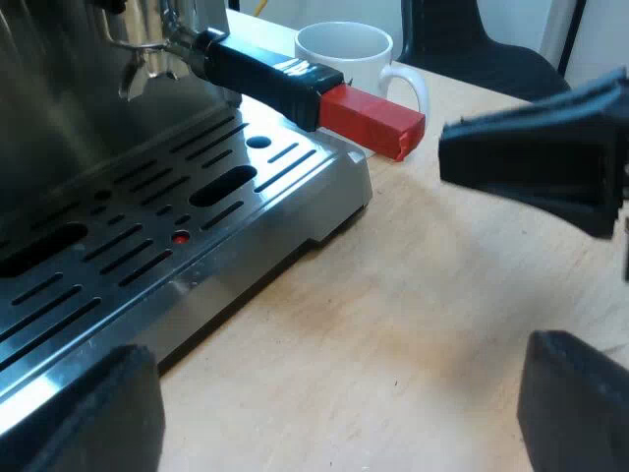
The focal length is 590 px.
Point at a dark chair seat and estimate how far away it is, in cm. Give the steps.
Position in the image: (472, 44)
Endpoints: (402, 21), (553, 66)
Span in the image = √((553 − 402)² + (66 − 21)²) = 158 px
Physical span ≈ 26.8 cm
Distance from the camera = focal length × physical span ÷ span in the image = 590 × 26.8 ÷ 158 = 100.1 cm
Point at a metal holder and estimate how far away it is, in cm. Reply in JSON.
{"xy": [157, 44], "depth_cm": 31.7}
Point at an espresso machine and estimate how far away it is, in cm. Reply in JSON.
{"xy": [59, 108], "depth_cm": 36.0}
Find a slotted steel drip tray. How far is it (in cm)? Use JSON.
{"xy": [147, 246], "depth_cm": 34.5}
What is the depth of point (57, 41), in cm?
34.3
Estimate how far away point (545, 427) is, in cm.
10.9
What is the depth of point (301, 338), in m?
0.370
